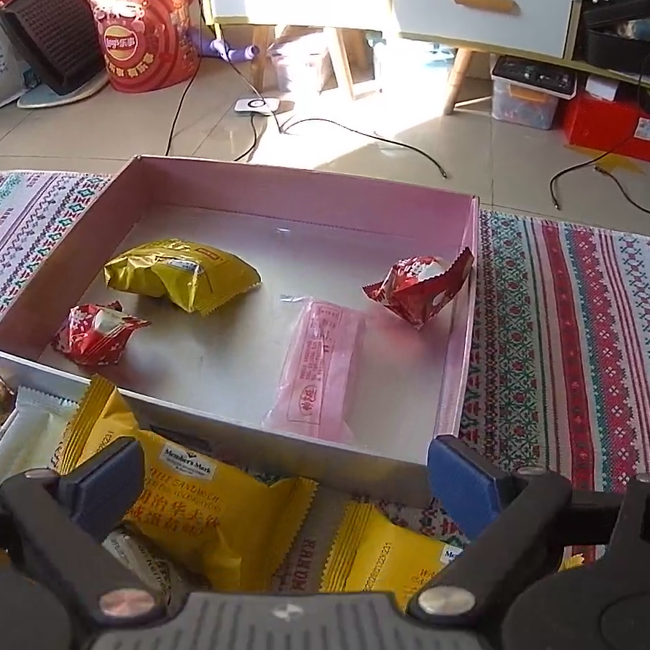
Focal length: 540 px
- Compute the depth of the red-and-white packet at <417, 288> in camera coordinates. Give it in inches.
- 11 inches
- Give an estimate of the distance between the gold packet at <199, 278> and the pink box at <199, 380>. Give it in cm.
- 6 centimeters
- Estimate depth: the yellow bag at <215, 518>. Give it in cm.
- 20 centimeters
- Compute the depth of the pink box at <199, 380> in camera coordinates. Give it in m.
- 0.30 meters
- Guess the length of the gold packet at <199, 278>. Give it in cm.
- 8 centimeters
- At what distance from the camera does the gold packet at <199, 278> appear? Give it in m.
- 0.30 meters
